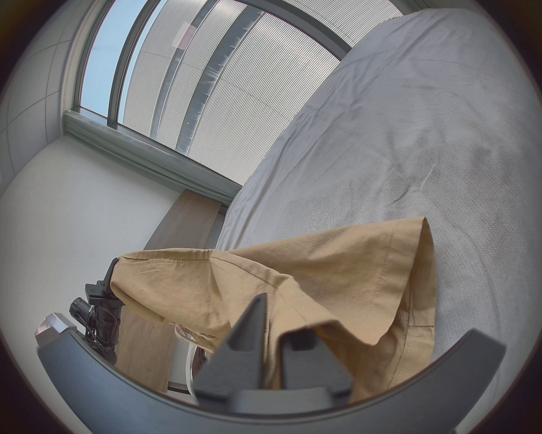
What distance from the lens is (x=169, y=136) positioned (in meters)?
1.06

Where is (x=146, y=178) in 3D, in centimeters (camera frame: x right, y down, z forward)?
(-124.2, -39.0, 116.5)

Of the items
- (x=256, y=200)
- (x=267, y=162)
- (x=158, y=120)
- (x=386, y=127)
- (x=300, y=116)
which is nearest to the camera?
(x=386, y=127)

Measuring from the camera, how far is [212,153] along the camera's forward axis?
46.23 inches

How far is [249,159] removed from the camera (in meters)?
1.21

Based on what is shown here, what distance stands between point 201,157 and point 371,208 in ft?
4.57

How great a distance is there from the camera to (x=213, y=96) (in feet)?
2.85

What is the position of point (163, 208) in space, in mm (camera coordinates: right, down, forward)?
(-946, -72, 1108)

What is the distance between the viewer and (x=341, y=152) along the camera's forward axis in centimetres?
25.7

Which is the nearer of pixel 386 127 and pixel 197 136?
pixel 386 127

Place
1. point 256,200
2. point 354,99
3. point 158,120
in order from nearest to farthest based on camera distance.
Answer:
1. point 354,99
2. point 256,200
3. point 158,120

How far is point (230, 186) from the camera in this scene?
1293 millimetres

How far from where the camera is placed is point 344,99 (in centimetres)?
33.0

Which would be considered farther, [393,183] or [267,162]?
[267,162]

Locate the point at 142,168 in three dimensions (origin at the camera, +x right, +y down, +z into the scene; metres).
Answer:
(-1.239, -0.464, 1.082)

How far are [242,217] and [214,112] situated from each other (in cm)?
90.3

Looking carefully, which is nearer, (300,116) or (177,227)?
(300,116)

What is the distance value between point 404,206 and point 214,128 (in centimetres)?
130.6

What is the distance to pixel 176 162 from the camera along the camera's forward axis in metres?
1.08

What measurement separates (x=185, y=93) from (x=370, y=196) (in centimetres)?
140.7

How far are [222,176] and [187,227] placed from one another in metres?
0.56

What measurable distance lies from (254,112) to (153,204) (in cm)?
113.9

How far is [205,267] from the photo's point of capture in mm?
180
